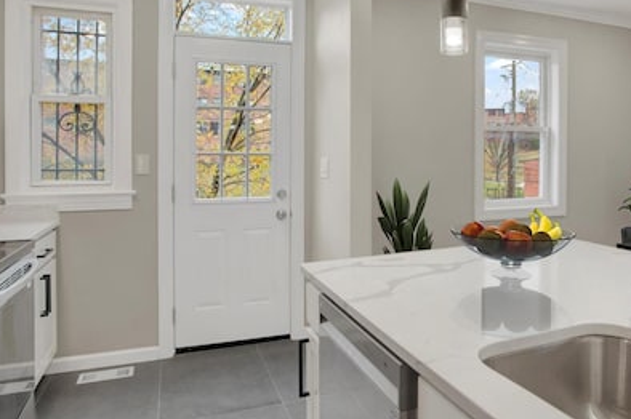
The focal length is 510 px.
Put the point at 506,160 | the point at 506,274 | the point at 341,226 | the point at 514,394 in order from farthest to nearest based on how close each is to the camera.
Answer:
the point at 506,160, the point at 341,226, the point at 506,274, the point at 514,394

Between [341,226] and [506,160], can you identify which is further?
[506,160]

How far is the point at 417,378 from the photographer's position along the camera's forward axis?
98cm

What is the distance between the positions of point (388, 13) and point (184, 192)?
1989 mm

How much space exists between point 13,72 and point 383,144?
2382mm

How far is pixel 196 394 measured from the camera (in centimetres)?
295

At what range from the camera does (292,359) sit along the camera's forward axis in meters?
3.36

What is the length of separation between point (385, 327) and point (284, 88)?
8.93ft

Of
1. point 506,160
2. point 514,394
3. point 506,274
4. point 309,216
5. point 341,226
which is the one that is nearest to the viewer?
point 514,394

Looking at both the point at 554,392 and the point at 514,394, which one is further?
the point at 554,392

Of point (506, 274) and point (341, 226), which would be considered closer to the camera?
point (506, 274)

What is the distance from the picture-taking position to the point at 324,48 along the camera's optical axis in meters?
3.33

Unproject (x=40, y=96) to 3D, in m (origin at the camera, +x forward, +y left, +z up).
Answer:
(3.29, 1.64, 0.70)

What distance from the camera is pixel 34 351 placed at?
2.53 m

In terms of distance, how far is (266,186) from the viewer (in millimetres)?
3643

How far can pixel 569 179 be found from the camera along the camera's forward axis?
4.41 metres

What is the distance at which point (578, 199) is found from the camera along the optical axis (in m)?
4.44

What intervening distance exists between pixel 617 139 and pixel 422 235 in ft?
8.87

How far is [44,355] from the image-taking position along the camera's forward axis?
297 cm

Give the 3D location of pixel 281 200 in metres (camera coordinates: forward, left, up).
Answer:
(3.65, 0.23, 0.07)

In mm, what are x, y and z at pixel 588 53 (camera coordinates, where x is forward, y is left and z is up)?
(4386, -2562, 1465)

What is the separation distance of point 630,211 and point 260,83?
12.1 ft

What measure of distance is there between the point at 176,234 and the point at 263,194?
615mm
